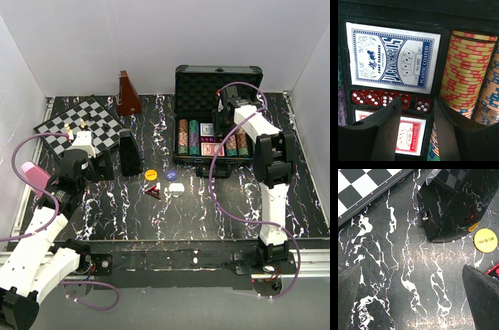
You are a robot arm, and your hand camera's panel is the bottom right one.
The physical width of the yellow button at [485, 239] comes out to 4.9 cm.
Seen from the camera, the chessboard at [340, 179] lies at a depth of 32.4 cm.
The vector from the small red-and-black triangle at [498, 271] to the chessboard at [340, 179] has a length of 34.5 cm.
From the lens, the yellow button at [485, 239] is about 34.6 cm away.
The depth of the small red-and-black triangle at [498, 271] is 33.4 cm.
